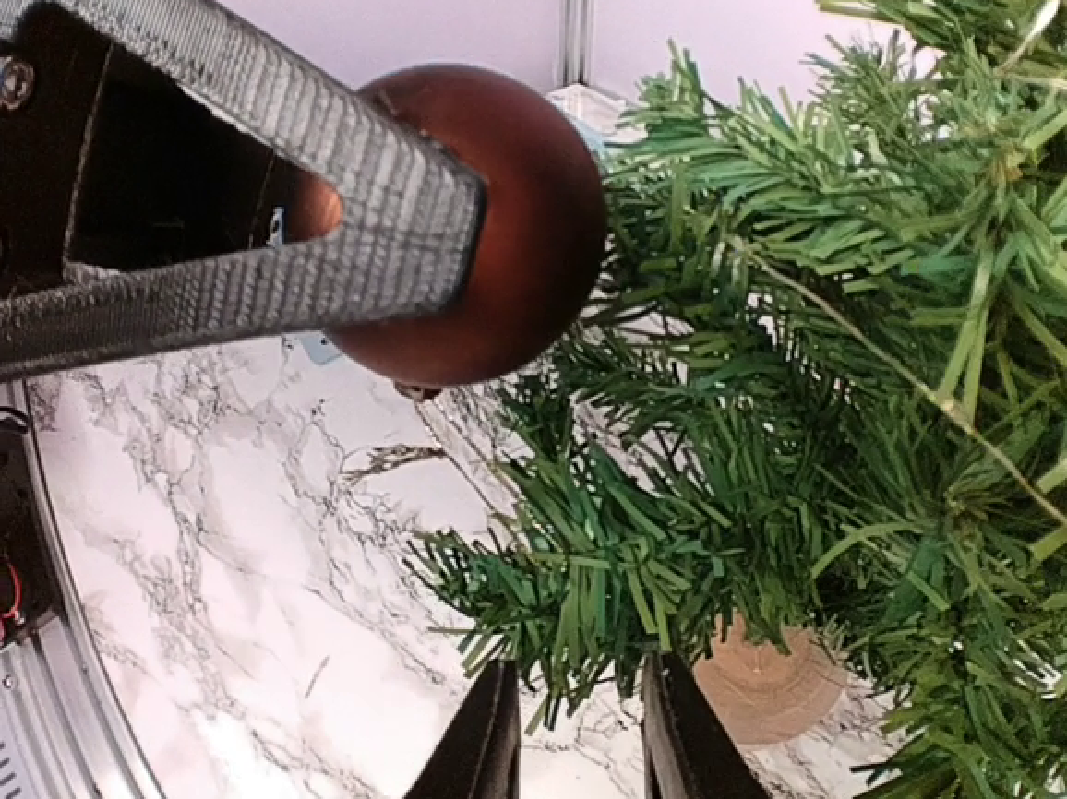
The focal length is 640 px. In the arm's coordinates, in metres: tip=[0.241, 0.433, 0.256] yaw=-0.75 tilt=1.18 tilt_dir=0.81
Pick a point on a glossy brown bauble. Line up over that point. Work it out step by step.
Glossy brown bauble: at (539, 251)
Where the gripper would land: (566, 782)
Error right in the picture ≈ -0.006 m
Error up in the picture ≈ 0.038 m
Picture right, in the arm's axes = (cos(yaw), sin(yaw)) = (cos(-0.75), sin(-0.75)) = (0.732, -0.682)
Picture up, in the arm's axes = (-sin(yaw), cos(yaw)) = (0.682, 0.732)
Move = error right * picture right + error up * picture up = -0.006 * (0.732, -0.682) + 0.038 * (0.682, 0.732) = (0.022, 0.032) m
New position = tip + move = (0.241, 0.433) + (0.022, 0.032) = (0.263, 0.465) m
Distance to move = sqrt(0.022^2 + 0.032^2) = 0.039 m
Lined up before moving (within 0.02 m)? 0.039 >= 0.02, so no
